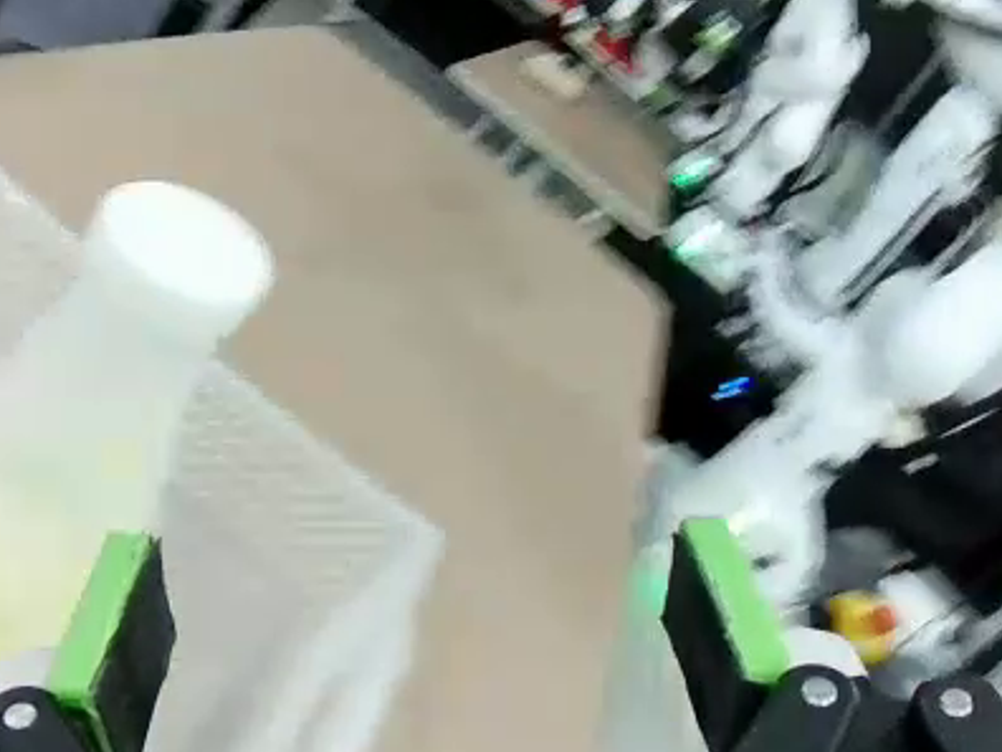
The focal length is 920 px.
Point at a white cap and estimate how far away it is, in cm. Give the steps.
Location: (168, 244)
Edges: (108, 196), (249, 312)
Span in the image = sqrt((249 - 108)^2 + (312 - 196)^2) = 183 px
Physical span: about 5.3 cm
Distance from the camera = focal length * physical span / span in the image = 920 * 5.3 / 183 = 26.6 cm
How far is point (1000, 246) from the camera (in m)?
0.814
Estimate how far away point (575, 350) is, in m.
0.855
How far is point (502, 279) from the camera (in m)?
0.872
